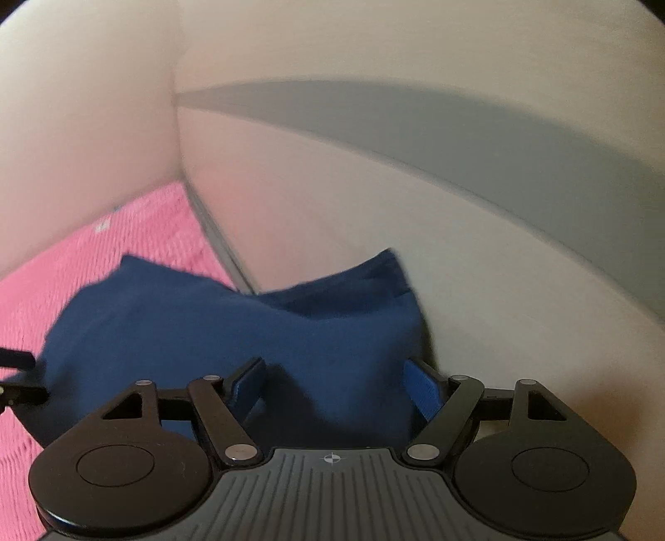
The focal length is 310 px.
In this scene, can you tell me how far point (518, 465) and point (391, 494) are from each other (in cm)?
2.7

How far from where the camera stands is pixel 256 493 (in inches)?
1.82

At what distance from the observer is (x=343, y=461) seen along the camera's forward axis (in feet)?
0.187

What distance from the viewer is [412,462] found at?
0.056m

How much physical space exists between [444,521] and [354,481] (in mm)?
19

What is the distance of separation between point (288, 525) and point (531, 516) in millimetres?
42

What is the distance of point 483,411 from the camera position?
8.4 cm

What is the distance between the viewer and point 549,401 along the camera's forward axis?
0.229 feet

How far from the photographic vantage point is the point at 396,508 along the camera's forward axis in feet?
0.144

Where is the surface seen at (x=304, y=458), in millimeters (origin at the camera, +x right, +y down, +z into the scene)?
(-6, 35, 58)

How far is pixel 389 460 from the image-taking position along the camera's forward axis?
0.057m

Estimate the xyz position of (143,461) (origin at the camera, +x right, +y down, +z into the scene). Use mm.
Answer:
(-39, 35, 48)

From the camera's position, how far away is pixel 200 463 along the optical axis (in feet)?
0.169

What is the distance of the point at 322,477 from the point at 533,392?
0.067 metres

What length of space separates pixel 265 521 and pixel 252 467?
1.5cm

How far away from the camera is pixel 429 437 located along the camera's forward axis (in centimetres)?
6.4

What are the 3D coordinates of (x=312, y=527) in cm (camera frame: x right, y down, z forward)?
(-0.4, 3.9, 4.0)

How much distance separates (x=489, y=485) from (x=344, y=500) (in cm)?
2.7
